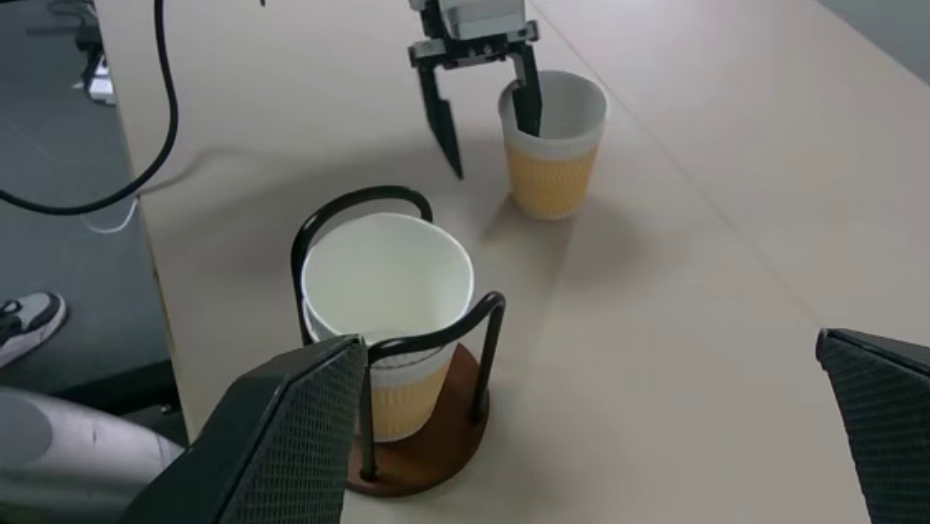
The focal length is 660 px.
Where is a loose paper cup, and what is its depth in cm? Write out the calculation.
Location: (552, 155)
Endpoints: (553, 70), (553, 219)
Apparent size = 219 - 70 = 149 px
Actual size ≈ 10.6 cm
Depth = focal length * actual size / apparent size = 660 * 10.6 / 149 = 47.0 cm
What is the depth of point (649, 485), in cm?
36.8
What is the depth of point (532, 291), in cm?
44.0
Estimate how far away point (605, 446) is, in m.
0.38
